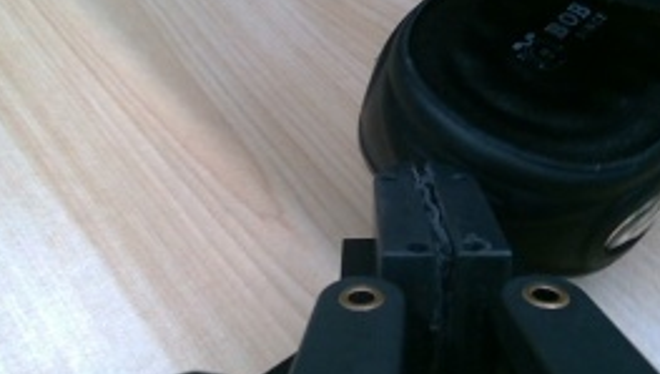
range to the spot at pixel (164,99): 16.1 cm
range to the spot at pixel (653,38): 9.1 cm
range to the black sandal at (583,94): 8.9 cm
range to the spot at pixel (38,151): 15.4 cm
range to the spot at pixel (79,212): 14.4 cm
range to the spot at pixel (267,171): 14.7 cm
